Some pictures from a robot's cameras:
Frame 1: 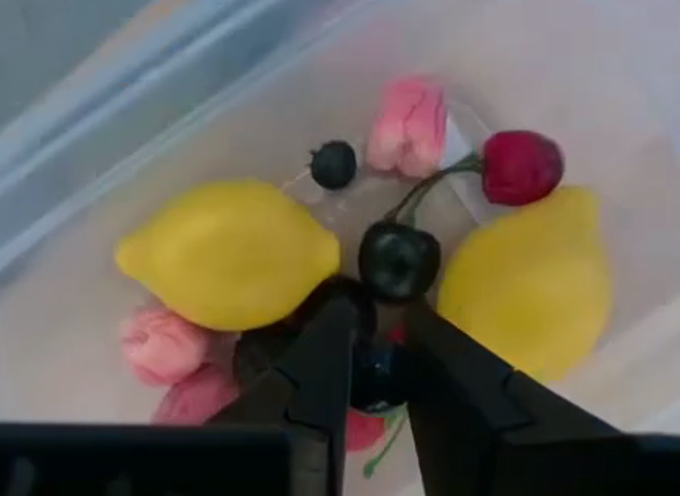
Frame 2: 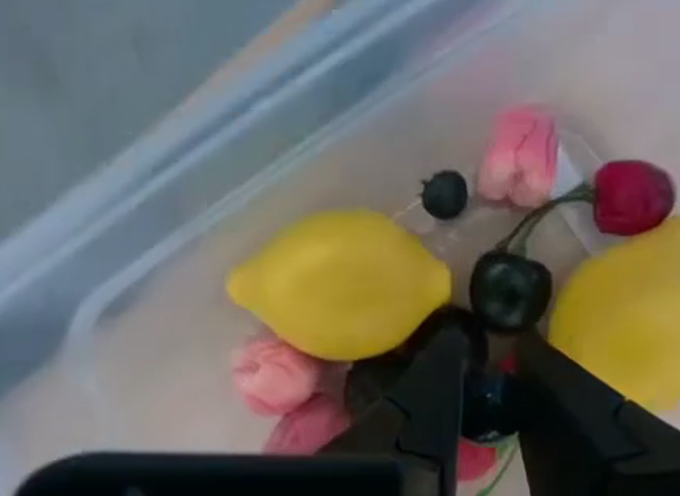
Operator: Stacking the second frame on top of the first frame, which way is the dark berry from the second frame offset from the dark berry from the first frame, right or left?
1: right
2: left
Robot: 1
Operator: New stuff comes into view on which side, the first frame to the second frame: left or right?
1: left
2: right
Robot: 1
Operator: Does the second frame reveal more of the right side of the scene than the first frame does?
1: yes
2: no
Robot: 2
